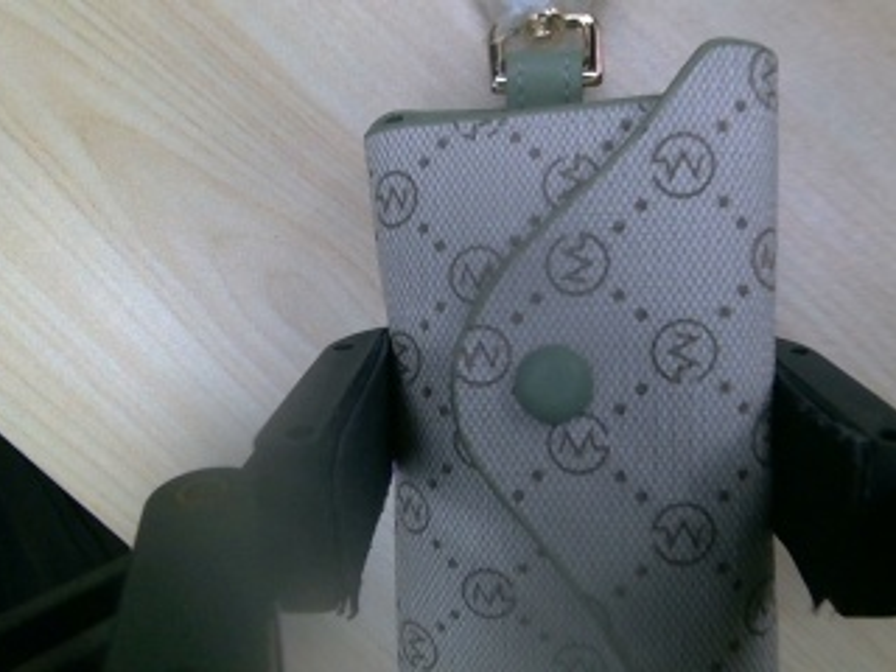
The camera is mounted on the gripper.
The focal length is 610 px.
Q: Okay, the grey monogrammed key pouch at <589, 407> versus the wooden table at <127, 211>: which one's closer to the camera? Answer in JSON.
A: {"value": "grey monogrammed key pouch"}
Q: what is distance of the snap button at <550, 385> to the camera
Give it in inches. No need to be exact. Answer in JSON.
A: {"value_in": 3}
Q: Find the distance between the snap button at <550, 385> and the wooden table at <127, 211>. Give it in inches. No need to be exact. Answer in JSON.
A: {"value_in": 4}
